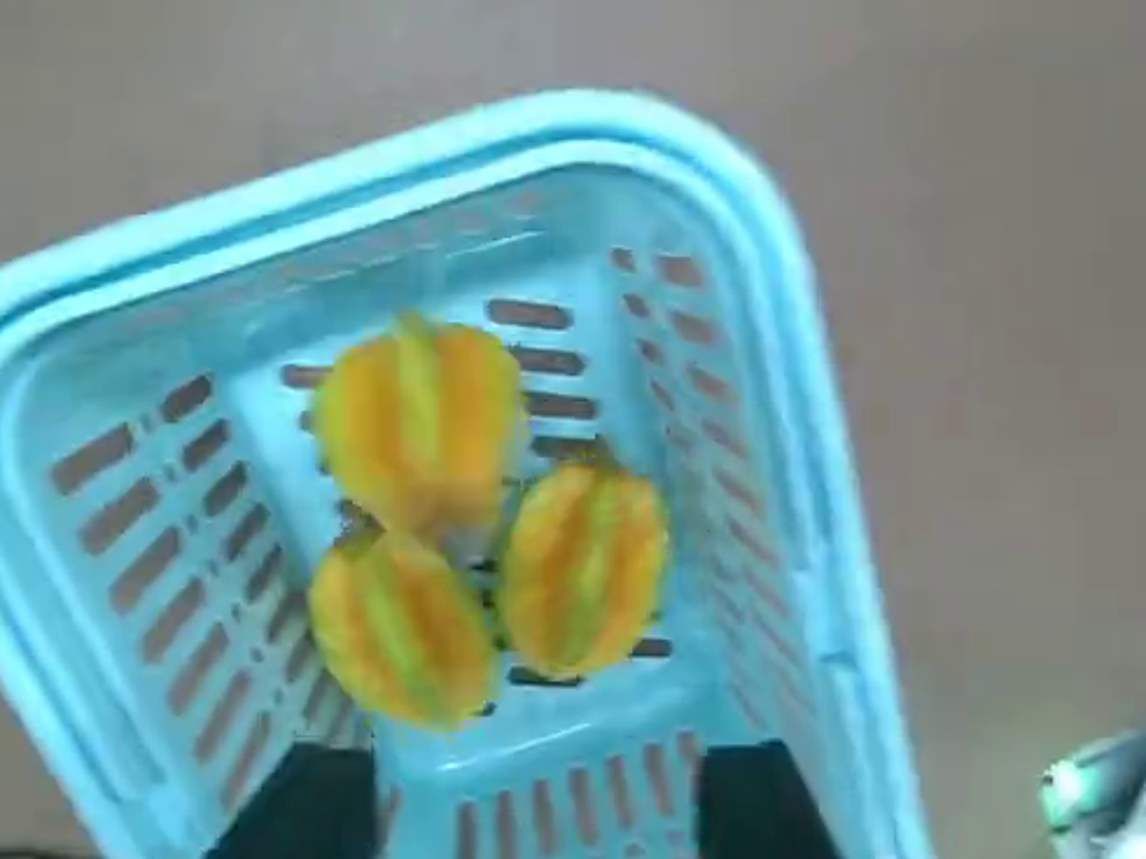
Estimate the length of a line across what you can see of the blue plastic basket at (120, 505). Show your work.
Physical span ≈ 23.2 cm
Edges: (37, 746), (854, 489)
Span in the image = √((854 - 37)² + (746 - 489)²) = 856 px
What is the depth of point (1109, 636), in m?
0.500
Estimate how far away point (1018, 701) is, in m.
0.506
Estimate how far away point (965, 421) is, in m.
0.447
